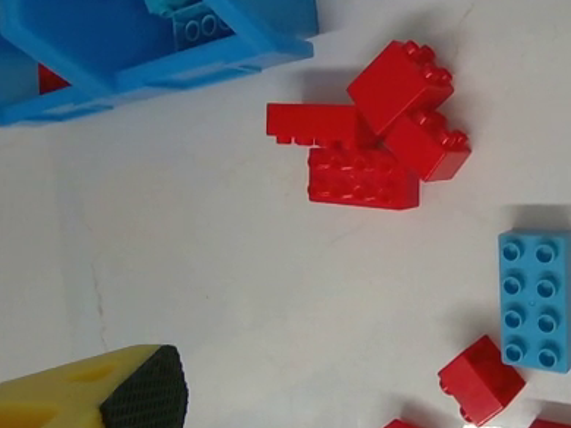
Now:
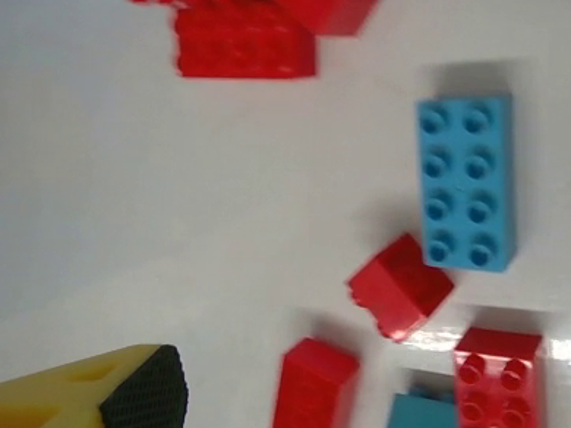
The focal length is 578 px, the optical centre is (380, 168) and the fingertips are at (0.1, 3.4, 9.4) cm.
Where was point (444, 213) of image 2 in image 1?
[518, 322]
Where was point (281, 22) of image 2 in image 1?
[395, 167]
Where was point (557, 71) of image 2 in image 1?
out of view
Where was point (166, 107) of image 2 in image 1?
[293, 222]
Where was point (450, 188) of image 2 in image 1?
[524, 303]
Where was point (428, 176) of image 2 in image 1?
[506, 292]
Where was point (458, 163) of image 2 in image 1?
[531, 283]
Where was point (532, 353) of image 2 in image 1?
out of view
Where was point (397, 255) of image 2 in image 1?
[479, 353]
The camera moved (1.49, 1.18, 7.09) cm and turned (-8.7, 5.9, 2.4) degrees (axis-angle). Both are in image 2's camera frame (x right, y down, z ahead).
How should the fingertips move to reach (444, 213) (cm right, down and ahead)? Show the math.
Same point in image 1: (518, 322)
Lens distortion: small
With the camera's turn undone = (518, 322) rotated by (8.7, -5.9, -2.4) degrees = (458, 225)
Disparity in x = 458 − 444 = 14 px
Pixels from centre = 458 − 380 = 78 px
Depth = (focal length × move right − pixels from centre × move ahead) ÷ disparity = (578 × 1.49 − 78 × 7.09) ÷ 14 = (861.22 − 553.02) ÷ 14 = 308.2 ÷ 14 = 22.0 cm
Right of the camera = (x − centre x) × depth ÷ focal length = (444 − 380) × 22.0 ÷ 578 = 2.4 cm
Down from the camera = (y − centre y) × depth ÷ focal length = (213 − 168) × 22.0 ÷ 578 = 1.7 cm
Offset = (right, down, depth) − fingertips = (2.4, 1.7, 22.0) − (0.1, 3.4, 9.4) = (2.3, -1.7, 12.6) cm
Would the fingertips close on that exact spot? no
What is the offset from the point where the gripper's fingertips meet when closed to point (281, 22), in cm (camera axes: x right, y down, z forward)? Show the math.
Same point in image 1: (395, 167)
Lens distortion: small
With the camera's turn undone = (395, 167) rotated by (8.7, -5.9, -2.4) degrees = (333, 79)
Disparity in y = 79 − 22 = 57 px
Pixels from centre = 79 − 168 = -89 px
Depth = (focal length × move down − pixels from centre × move ahead) ÷ disparity = (578 × 1.18 − (-89) × 7.09) ÷ 57 = (682.04 − (-631.01)) ÷ 57 = 1313.05 ÷ 57 = 23.0 cm
Right of the camera = (x − centre x) × depth ÷ focal length = (281 − 380) × 23.0 ÷ 578 = -3.9 cm
Down from the camera = (y − centre y) × depth ÷ focal length = (22 − 168) × 23.0 ÷ 578 = -5.8 cm
Offset = (right, down, depth) − fingertips = (-3.9, -5.8, 23.0) − (0.1, 3.4, 9.4) = (-4.0, -9.2, 13.6) cm
Would the fingertips close on that exact spot? no
